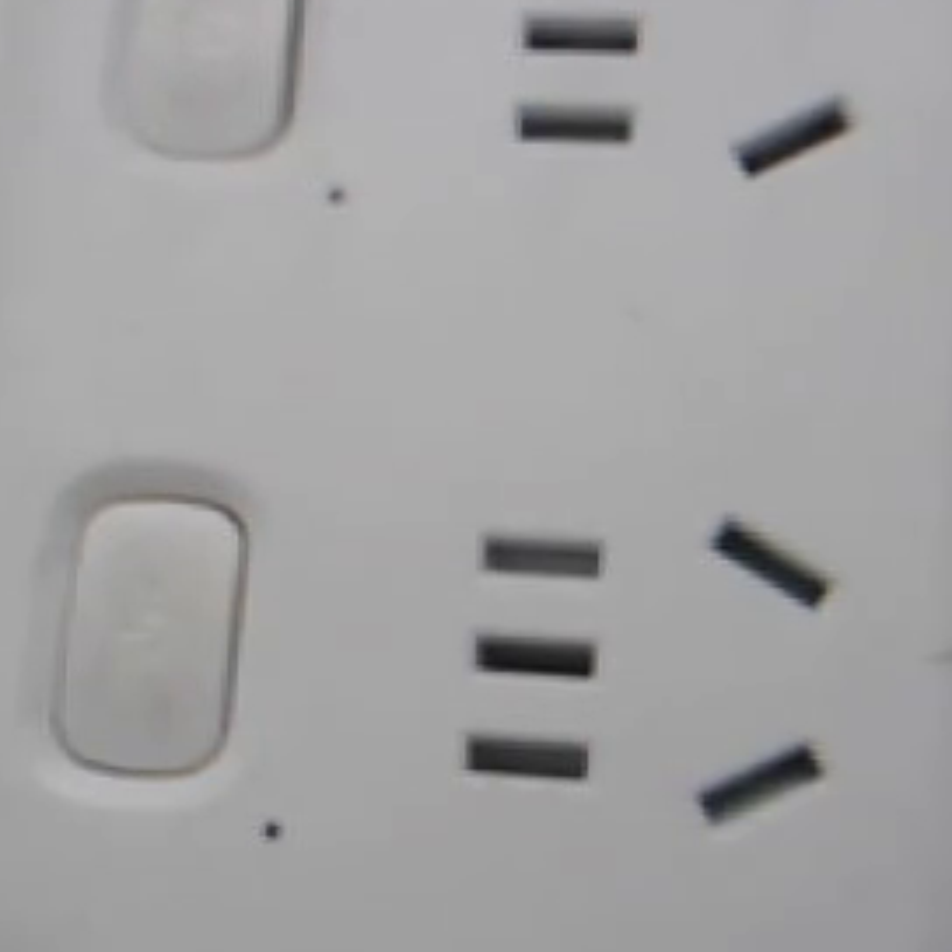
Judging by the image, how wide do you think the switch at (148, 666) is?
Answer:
about 1 cm
